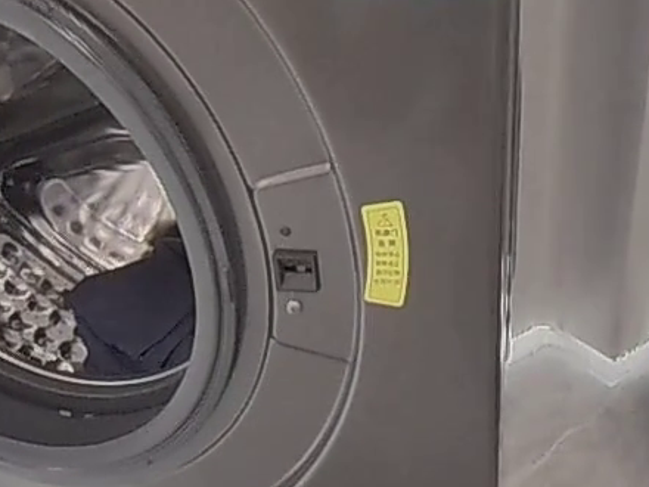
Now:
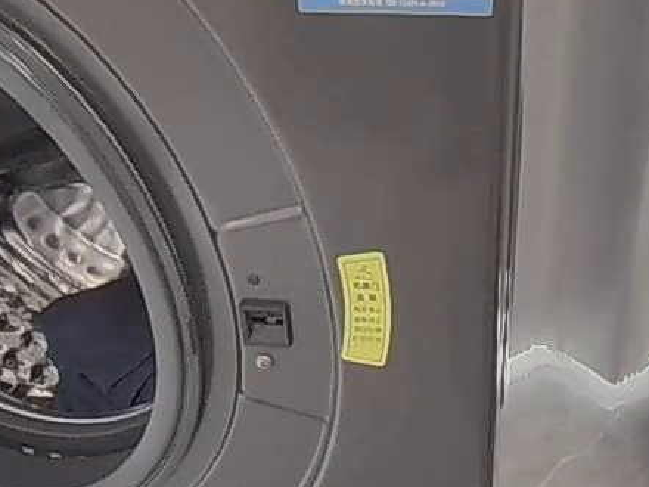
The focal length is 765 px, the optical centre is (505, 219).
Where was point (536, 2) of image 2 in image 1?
[532, 0]
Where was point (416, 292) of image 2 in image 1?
[430, 237]
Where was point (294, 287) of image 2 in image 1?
[322, 237]
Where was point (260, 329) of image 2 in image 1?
[290, 277]
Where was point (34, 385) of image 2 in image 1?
[63, 361]
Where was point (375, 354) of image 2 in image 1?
[394, 296]
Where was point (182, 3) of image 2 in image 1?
out of view
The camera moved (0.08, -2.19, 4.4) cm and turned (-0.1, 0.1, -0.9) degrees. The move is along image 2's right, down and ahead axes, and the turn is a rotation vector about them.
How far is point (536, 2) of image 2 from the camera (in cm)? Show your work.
Match in image 1: (532, 0)
Lens distortion: small
Corrected for the turn = (532, 0) rotated by (0.1, -0.1, 0.9) degrees = (534, -1)
Shift in y = -1 − 2 = -3 px, too small to triangulate
Depth ≈ 83.2 cm
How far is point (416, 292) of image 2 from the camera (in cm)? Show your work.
Match in image 1: (430, 237)
Lens distortion: small
Corrected for the turn = (430, 237) rotated by (0.1, -0.1, 0.9) degrees = (428, 234)
Shift in y = 234 − 292 = -58 px
Pixels from centre = 234 − 219 = 15 px
Depth = (focal length × move down − pixels from centre × move ahead) / shift = (765 × (-2.19) − 15 × 4.4) / (-58) = (-1675.35 − 66) / (-58) = -1741.35 / (-58) = 30.0 cm
